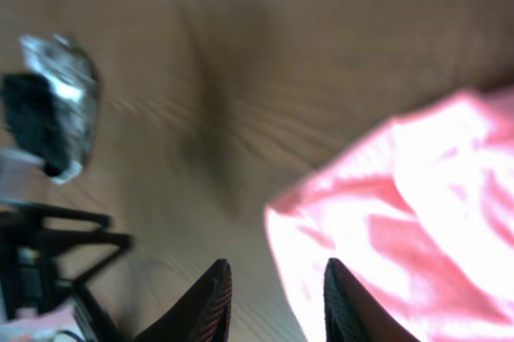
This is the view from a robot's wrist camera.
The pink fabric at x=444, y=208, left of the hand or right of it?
right

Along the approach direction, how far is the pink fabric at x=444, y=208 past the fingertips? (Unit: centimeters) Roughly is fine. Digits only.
10

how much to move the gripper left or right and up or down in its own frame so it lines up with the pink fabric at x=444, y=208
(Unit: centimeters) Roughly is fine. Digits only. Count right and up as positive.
(11, -3)

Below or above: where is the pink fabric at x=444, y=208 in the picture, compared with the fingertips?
above

